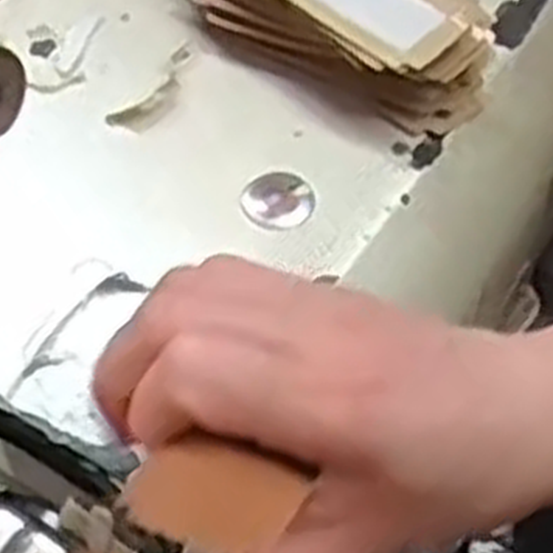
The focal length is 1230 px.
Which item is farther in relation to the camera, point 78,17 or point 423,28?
point 78,17

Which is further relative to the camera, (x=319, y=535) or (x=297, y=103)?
(x=297, y=103)

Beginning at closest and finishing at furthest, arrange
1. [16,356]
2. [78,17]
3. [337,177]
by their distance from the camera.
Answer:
[16,356] → [337,177] → [78,17]

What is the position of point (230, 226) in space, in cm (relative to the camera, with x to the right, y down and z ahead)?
(-1.6, -1.7, 41.3)

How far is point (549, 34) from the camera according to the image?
1.524 feet

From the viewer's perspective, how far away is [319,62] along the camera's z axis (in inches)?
17.37

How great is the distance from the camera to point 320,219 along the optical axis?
41.2cm

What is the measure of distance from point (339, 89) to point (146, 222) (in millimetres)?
87

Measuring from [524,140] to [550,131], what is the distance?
0.023 m

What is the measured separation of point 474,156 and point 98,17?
0.150 metres

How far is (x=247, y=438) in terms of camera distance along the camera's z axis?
30.2 cm

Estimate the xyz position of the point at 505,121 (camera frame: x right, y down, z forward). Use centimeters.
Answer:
(8.2, -5.6, 44.7)

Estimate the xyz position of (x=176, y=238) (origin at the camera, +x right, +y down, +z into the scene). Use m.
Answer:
(-0.033, -0.013, 0.408)

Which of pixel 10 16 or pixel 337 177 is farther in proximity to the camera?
pixel 10 16

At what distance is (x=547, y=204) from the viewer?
19.67 inches

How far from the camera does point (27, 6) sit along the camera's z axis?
47.0cm

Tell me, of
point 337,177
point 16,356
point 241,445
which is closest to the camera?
point 241,445

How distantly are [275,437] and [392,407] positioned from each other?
0.100 ft

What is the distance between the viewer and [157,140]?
432 mm

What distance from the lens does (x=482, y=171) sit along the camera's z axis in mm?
442

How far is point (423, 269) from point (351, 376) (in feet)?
0.411

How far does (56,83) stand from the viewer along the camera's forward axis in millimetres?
447

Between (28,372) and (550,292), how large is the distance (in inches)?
10.70
